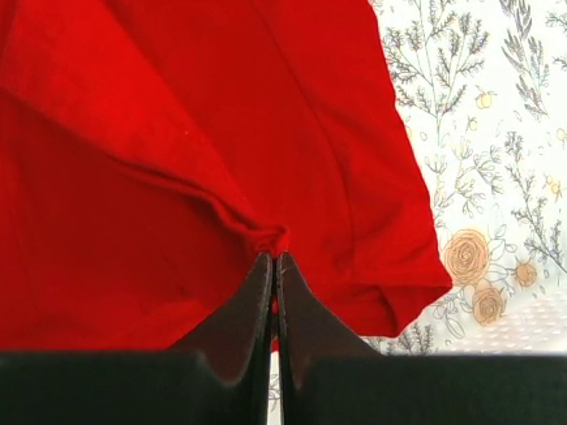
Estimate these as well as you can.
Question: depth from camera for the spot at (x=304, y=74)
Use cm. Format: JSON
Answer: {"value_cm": 28.8}

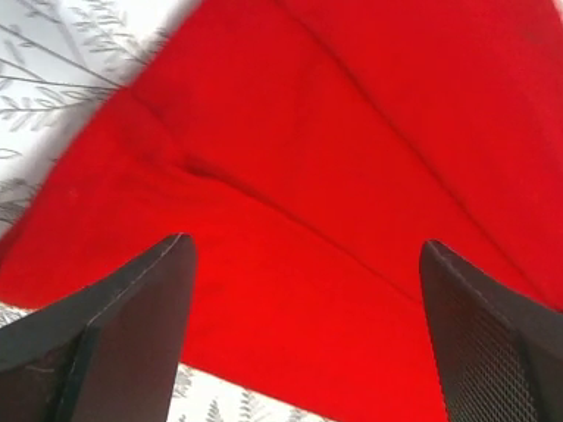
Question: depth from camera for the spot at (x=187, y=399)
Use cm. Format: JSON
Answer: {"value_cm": 28.7}

